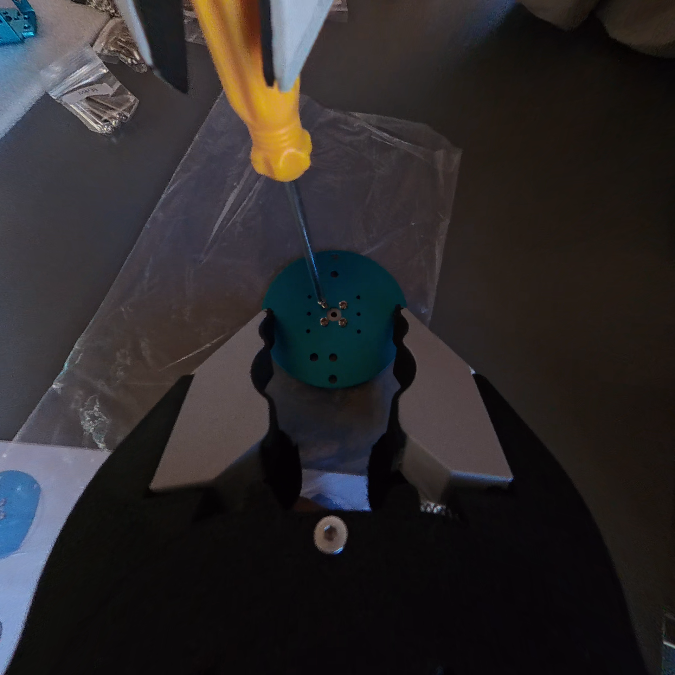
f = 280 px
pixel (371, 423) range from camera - 14 cm
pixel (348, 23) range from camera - 23 cm
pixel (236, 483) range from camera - 6 cm
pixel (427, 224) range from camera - 18 cm
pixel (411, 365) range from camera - 10 cm
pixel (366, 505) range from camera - 13 cm
